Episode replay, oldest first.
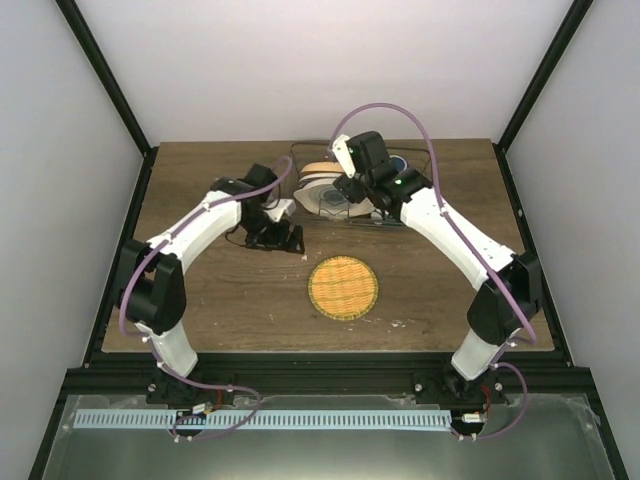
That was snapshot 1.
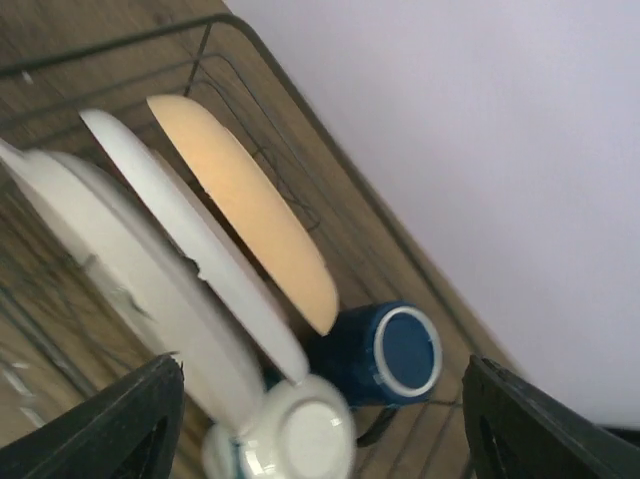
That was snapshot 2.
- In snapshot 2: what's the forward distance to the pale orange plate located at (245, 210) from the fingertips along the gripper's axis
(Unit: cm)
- Close to 10.2 cm.
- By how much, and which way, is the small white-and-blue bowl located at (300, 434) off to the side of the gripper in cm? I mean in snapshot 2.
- Looks like 1.5 cm to the left.
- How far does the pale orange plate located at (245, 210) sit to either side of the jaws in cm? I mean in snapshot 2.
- Roughly 3.8 cm to the left.
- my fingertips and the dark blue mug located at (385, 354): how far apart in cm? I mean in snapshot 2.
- 21.6 cm.
